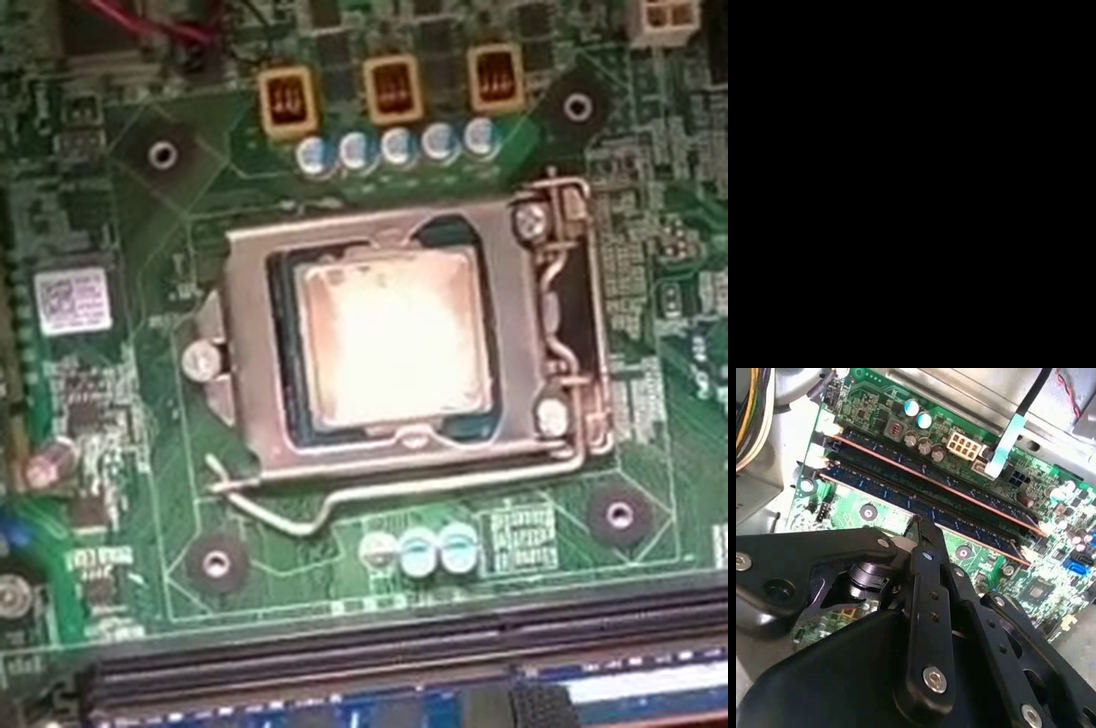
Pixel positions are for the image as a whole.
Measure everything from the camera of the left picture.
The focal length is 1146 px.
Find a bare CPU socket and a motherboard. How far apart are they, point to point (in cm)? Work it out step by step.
Bare CPU socket: pixel (394, 336), depth ≈ 20.4 cm
Motherboard: pixel (706, 249), depth ≈ 20.8 cm
Offset in the image plane ≈ 5.9 cm
Depth offset = 20.8 - 20.4 = 0.4 cm
Distance = √(offset in the image plane² + depth offset²) = √(5.9² + 0.4²) = 5.9 cm
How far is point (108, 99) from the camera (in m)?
0.205
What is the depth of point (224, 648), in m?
0.209
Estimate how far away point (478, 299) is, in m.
0.203
